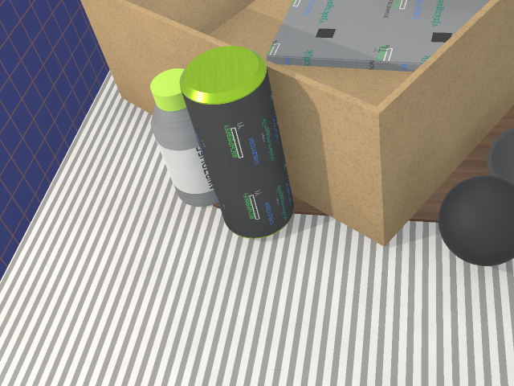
Q1. Who's farther from the camera here, the ball at pixel (479, 220) or the spot at (30, 175)?
A1. spot at (30, 175)

Q2. Who's farther from the camera here, the spot at (436, 2) or the spot at (462, 60)?
A2. spot at (436, 2)

Q3. Could you estimate how far the can at pixel (239, 138) is from the camera in centimetres? Digits only.
A3. 38.3

